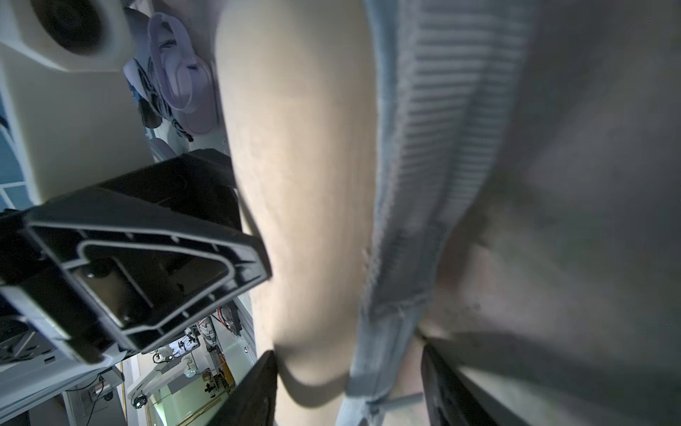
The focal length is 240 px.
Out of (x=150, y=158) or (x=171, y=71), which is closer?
(x=150, y=158)

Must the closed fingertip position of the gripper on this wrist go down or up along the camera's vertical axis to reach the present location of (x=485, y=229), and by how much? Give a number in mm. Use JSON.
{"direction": "up", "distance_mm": 49}

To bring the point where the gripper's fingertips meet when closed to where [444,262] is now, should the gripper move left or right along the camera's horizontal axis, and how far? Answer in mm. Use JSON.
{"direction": "right", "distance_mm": 32}

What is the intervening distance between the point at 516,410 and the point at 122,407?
124.7 centimetres

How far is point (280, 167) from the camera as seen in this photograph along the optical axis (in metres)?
0.06

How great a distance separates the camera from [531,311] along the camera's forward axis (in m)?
0.06

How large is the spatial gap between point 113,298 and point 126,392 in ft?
4.34

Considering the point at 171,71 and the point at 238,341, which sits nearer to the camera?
the point at 171,71

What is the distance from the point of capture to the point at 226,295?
3.88 inches

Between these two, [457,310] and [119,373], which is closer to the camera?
[457,310]

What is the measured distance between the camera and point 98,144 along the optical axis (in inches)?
4.26

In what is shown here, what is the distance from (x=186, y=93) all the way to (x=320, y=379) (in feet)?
0.62

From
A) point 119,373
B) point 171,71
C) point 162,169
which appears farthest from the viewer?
point 119,373

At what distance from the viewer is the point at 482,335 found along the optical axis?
0.245 ft

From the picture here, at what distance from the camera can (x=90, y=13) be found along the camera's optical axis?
8.6 cm

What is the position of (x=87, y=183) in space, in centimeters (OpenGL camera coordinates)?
(-11.4, 1.6, -10.6)

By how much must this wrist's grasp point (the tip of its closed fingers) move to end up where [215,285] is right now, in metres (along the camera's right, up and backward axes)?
(-0.053, 0.026, -0.003)

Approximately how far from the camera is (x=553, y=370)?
0.204ft

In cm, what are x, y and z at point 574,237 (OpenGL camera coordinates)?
(5.0, -0.3, -5.2)

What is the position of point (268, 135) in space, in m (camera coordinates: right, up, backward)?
(-0.019, 0.020, -0.061)

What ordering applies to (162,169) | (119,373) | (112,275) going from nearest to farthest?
(112,275) → (162,169) → (119,373)

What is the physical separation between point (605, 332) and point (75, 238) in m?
0.16

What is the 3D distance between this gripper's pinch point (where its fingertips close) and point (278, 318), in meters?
0.03

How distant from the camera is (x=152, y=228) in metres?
0.08

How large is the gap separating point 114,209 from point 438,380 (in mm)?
133

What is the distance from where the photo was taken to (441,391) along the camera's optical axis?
8.1 cm
